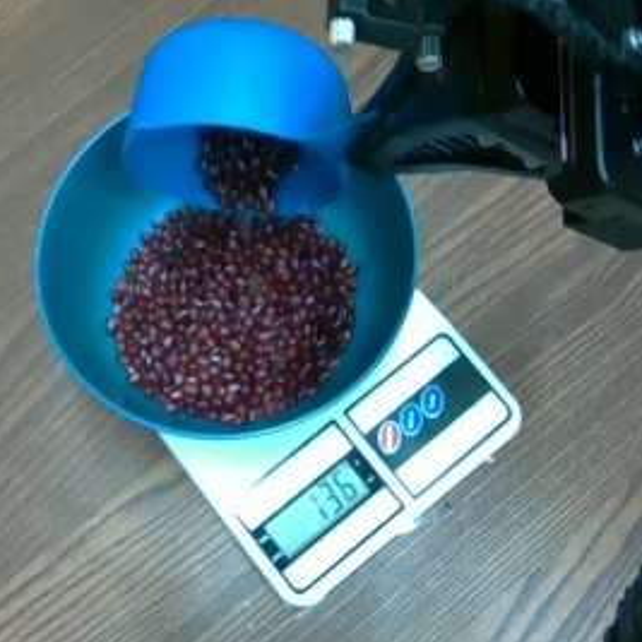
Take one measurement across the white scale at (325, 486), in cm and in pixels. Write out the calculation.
True size ≈ 15.1 cm
Edge pixels: (229, 527), (465, 345)
Size in the image = √((465 − 229)² + (527 − 345)²) = 298 px
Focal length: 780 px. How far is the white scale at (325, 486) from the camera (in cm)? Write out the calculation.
Distance from the camera = focal length × true size ÷ size in the image = 780 × 15.1 ÷ 298 = 39.5 cm
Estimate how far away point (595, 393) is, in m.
0.411
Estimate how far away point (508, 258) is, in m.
0.438
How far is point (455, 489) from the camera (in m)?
0.400
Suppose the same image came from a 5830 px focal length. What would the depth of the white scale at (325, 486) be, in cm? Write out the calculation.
Distance from the camera = focal length × true size ÷ size in the image = 5830 × 15.1 ÷ 298 = 295.4 cm
